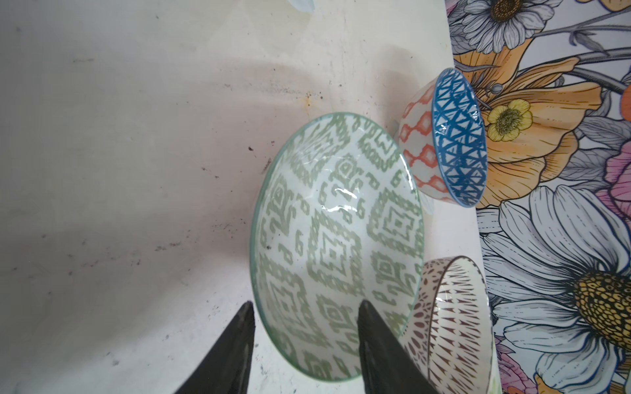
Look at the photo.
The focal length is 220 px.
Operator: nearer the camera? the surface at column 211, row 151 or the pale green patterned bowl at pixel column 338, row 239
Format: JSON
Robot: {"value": "surface at column 211, row 151"}
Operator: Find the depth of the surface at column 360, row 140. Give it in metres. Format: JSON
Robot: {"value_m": 0.130}
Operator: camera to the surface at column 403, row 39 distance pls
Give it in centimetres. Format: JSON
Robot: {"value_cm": 26.5}
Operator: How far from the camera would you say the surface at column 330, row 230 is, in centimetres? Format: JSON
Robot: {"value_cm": 16.0}
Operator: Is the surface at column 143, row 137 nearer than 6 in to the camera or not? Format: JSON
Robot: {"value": true}
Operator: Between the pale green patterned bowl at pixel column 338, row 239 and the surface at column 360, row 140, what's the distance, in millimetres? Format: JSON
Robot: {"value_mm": 68}
